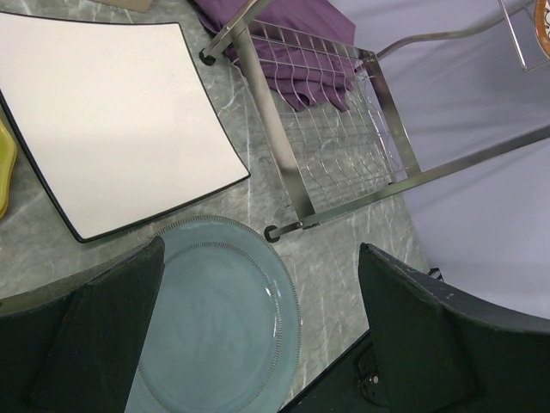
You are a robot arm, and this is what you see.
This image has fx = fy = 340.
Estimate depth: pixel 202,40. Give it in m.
~0.468 m

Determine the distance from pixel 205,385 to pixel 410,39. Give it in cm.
~65.7 cm

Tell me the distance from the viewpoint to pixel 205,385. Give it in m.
~0.321 m

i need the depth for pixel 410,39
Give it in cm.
~62.4 cm

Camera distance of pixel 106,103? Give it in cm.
~33.8 cm

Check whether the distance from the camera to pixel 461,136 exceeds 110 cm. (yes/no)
no

